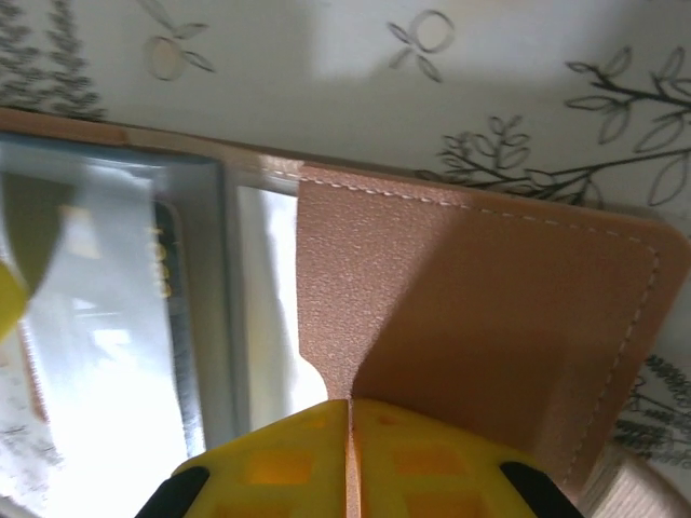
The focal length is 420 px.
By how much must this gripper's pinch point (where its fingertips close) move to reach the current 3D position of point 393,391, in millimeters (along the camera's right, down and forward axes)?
(8, -8, -7)

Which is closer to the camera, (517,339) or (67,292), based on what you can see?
(517,339)

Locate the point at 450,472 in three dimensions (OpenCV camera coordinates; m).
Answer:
(0.017, 0.035, 0.069)

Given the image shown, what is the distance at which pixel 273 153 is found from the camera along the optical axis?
3.14 inches

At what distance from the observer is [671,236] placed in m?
0.059

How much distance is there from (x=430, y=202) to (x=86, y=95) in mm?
80

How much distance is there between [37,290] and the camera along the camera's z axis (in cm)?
10.0

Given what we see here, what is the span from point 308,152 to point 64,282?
6.5 cm

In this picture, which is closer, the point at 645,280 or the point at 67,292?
the point at 645,280

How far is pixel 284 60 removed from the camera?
0.237 feet

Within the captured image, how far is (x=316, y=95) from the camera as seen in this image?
7.2 centimetres

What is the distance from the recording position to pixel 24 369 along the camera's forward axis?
0.153 metres

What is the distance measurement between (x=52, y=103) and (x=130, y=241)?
1.77 inches

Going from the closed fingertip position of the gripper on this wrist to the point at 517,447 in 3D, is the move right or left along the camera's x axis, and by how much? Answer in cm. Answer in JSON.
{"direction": "right", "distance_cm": 3.1}

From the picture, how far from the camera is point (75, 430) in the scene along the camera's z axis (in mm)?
123

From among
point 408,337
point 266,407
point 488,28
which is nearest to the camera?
point 488,28

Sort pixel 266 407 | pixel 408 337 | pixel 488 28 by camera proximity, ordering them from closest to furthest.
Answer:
pixel 488 28, pixel 408 337, pixel 266 407

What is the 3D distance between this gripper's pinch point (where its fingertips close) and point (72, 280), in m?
0.070

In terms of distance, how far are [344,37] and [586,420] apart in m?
0.077

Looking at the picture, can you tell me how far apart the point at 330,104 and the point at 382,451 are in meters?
0.058

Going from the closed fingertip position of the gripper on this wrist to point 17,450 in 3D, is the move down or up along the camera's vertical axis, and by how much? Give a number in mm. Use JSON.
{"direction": "down", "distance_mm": 49}

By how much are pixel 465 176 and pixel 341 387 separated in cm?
5.2

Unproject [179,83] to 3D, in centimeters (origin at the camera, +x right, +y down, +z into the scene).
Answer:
(-3.3, -3.4, 8.2)

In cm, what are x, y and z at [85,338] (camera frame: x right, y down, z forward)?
(-6.3, 1.9, 10.0)

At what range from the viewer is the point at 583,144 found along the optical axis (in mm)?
60

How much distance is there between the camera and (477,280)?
0.071m

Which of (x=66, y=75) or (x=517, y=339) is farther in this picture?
(x=66, y=75)
